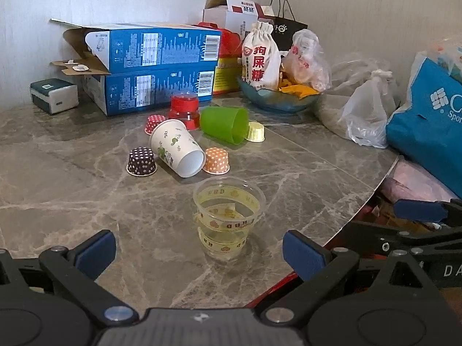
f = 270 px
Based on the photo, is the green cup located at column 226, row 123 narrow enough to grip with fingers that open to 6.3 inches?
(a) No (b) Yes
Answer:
(b)
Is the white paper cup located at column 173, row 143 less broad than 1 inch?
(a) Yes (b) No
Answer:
(b)
